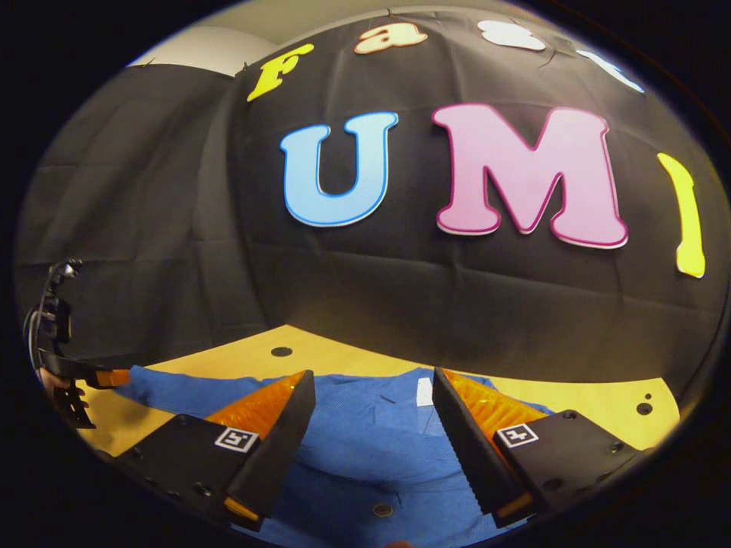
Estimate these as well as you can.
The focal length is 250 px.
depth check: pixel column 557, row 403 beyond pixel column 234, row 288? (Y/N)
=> N.
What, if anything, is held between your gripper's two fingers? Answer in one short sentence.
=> Nothing is held between my gripper's fingers, which are open.
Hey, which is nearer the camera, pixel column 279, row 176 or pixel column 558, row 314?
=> Pixel column 558, row 314.
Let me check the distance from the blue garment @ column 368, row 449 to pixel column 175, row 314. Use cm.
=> Approx. 77.3 cm.
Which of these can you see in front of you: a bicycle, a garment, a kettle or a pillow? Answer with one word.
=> Garment
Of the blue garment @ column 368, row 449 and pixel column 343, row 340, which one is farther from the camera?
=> Pixel column 343, row 340.
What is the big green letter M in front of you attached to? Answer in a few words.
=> The M is pink, on black fabric.
